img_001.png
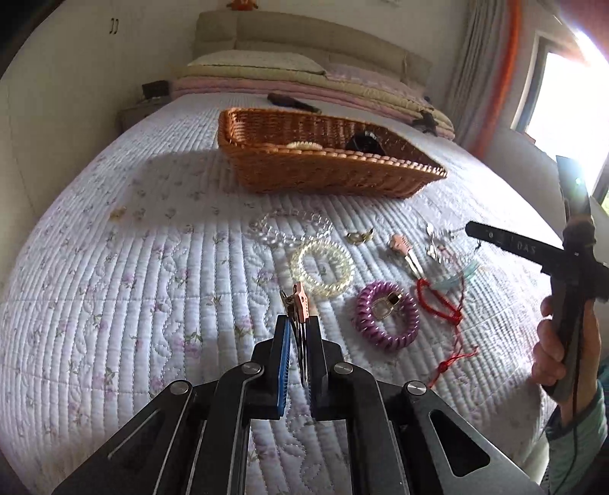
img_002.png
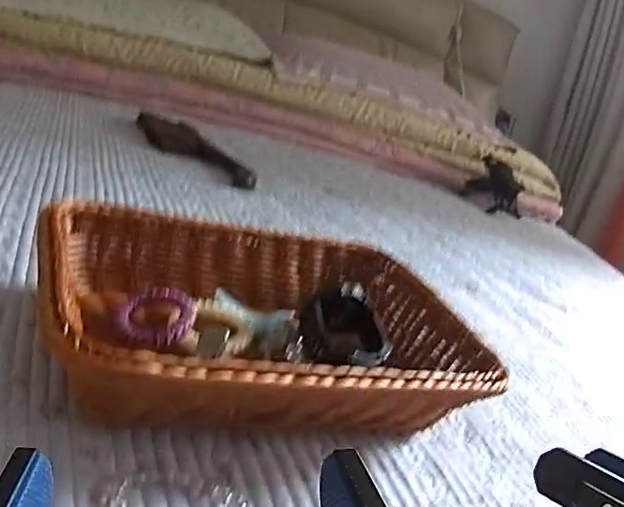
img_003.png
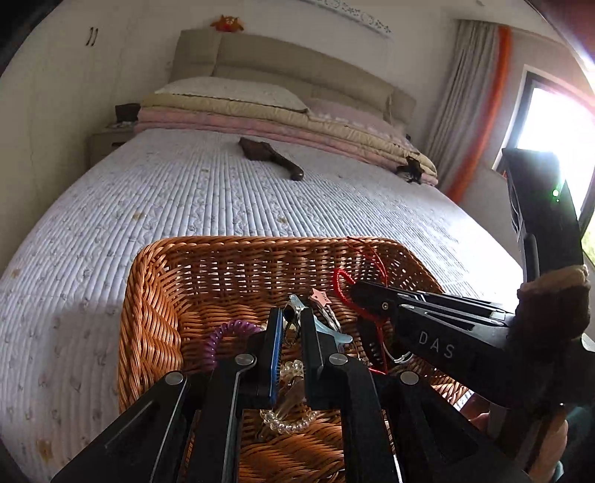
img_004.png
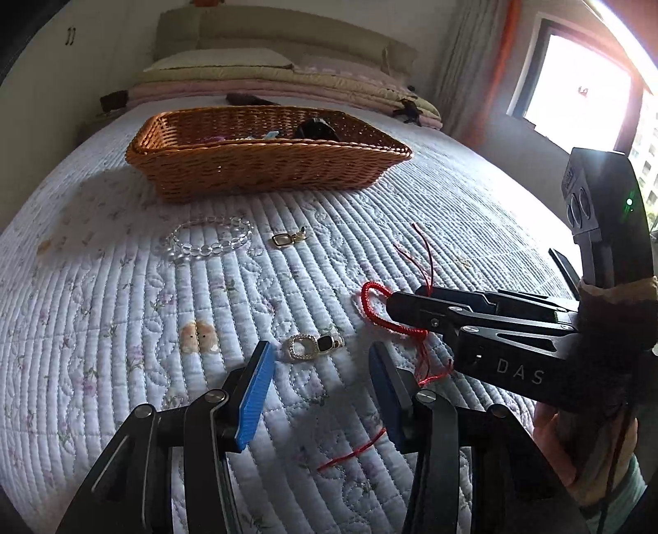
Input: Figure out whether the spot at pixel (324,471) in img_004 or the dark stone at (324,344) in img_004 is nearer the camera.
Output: The spot at pixel (324,471) in img_004.
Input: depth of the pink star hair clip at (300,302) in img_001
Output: 5.3 in.
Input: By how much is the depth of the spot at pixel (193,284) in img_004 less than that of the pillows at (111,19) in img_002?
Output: 39.4 in.
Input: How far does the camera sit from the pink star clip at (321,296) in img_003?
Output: 8.6 in.
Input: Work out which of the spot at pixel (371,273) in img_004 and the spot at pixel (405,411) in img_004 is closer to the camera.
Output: The spot at pixel (405,411) in img_004.
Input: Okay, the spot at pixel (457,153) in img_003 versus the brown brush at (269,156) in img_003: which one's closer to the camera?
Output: The brown brush at (269,156) in img_003.
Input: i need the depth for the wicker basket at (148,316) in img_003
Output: 4.8 in.
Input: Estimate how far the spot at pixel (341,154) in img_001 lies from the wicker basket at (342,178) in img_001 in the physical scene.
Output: 1.7 in.
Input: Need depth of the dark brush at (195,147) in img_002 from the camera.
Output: 34.7 in.
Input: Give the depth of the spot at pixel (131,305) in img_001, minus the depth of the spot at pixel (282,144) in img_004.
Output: -1.8 in.
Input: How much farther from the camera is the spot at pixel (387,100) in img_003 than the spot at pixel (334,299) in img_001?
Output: 49.4 in.
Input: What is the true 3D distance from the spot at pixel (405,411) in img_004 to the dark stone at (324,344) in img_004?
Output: 2.8 in.
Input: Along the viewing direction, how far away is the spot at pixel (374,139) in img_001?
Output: 11.7 in.
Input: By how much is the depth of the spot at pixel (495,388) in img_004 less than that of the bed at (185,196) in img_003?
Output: 8.3 in.
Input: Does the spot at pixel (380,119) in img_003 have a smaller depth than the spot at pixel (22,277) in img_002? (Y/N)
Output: N.
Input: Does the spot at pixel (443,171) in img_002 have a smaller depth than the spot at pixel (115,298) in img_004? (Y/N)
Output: N.
